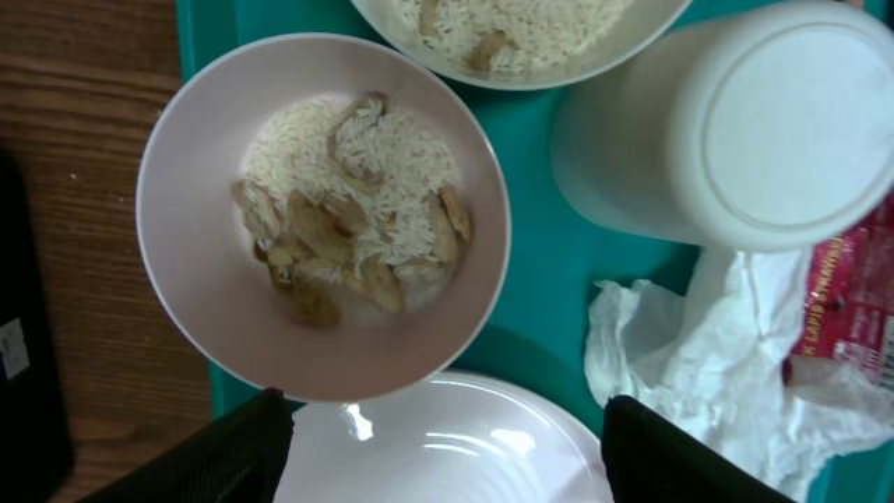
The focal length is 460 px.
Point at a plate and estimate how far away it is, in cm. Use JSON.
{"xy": [461, 439], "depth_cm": 21.1}
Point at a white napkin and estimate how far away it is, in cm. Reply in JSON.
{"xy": [687, 354], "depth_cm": 15.0}
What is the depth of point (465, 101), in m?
0.179
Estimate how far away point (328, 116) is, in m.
0.170
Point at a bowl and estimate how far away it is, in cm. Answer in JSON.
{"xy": [337, 363], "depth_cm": 17.8}
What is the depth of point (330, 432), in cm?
20.5
